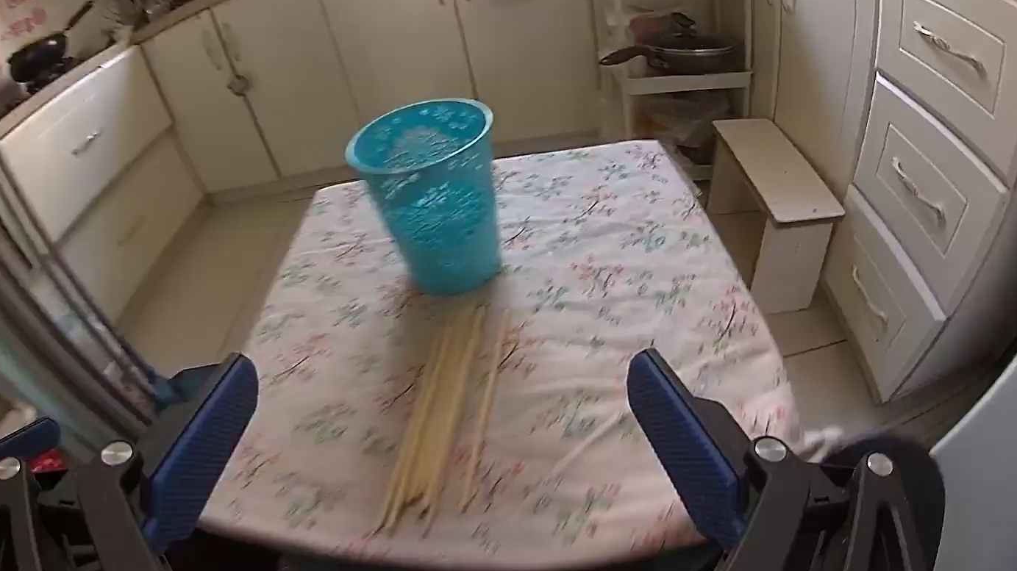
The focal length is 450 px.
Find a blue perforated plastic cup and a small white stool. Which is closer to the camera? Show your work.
Blue perforated plastic cup: pixel (440, 181), depth ≈ 36.0 cm
Small white stool: pixel (758, 172), depth ≈ 72.2 cm
Comparison: 36.0 < 72.2
Answer: blue perforated plastic cup
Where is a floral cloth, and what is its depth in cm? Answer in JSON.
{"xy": [615, 261], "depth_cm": 43.0}
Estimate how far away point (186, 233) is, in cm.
152.6
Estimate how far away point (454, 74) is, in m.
1.259
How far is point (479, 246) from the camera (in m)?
0.423
